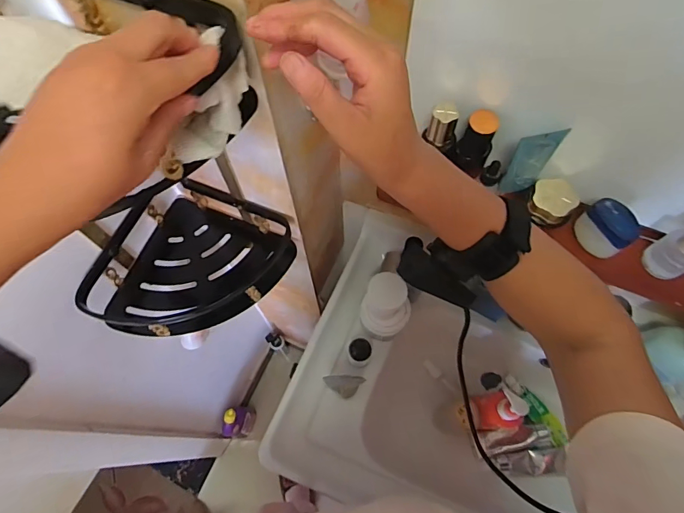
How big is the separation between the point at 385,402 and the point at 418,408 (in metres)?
0.07

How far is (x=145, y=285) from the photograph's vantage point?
616 millimetres

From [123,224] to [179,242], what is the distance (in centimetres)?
8.6

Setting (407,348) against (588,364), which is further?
(407,348)

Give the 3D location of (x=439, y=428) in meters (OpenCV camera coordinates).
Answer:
(0.184, 0.326, 0.821)

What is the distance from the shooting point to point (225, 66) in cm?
29.6

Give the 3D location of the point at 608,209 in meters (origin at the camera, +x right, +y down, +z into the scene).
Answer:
(0.294, -0.052, 0.480)

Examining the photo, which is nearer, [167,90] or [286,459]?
[167,90]

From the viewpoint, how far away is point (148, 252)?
63.8 cm

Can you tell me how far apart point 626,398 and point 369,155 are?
25.4cm

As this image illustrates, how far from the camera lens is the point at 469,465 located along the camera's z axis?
2.581 feet

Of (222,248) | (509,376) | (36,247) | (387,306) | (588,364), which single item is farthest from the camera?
(509,376)

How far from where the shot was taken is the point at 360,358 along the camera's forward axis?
697 mm

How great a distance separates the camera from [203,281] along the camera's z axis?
618 mm

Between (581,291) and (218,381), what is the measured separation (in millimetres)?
1032

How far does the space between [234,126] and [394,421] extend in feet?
2.25

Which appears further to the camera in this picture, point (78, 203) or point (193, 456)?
point (193, 456)

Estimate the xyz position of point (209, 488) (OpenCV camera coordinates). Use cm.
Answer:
(-41.6, 72.6, 134.3)

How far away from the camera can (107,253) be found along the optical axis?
56.2 cm

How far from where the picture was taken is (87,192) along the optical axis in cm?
21.9

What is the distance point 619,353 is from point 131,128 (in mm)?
352

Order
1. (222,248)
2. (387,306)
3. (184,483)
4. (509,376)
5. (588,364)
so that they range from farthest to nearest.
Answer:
(184,483)
(509,376)
(387,306)
(222,248)
(588,364)

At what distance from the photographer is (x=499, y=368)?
824 mm
